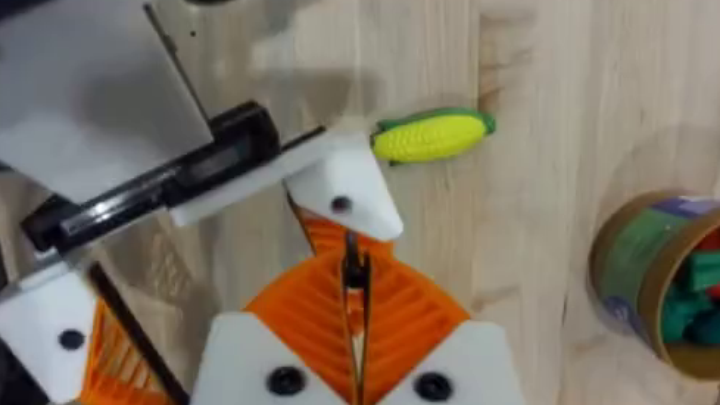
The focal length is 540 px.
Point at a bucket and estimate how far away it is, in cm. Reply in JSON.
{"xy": [694, 286], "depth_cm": 39.3}
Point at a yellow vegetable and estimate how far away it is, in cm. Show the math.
Location: (432, 136)
Opposite edges: (428, 111), (439, 160)
Apparent size = √((439 - 428)² + (160 - 111)²) = 50 px
Real size ≈ 3.6 cm
Depth = focal length × real size / apparent size = 540 × 3.6 / 50 = 38.9 cm
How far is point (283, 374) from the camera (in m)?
0.143
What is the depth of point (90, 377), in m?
0.241
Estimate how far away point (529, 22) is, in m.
0.413
